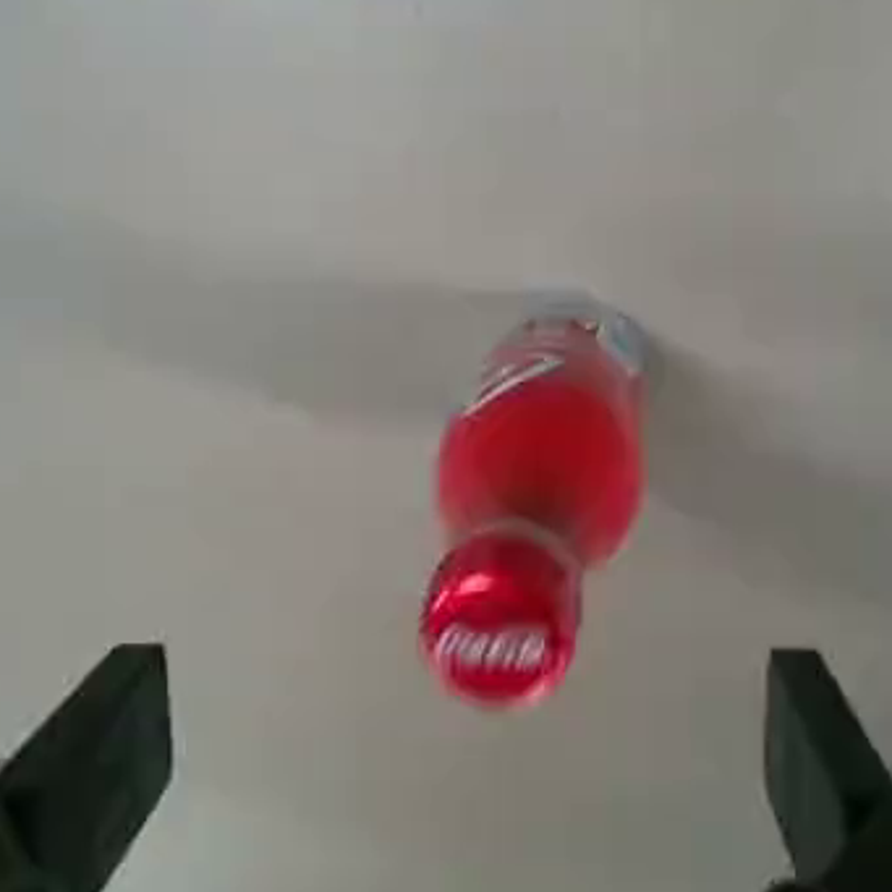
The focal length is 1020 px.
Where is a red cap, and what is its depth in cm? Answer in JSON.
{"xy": [503, 605], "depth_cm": 18.7}
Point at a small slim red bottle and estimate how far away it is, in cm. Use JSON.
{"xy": [542, 456], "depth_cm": 23.7}
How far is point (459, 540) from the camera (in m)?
0.213
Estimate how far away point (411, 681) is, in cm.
40.7
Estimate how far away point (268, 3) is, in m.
0.348
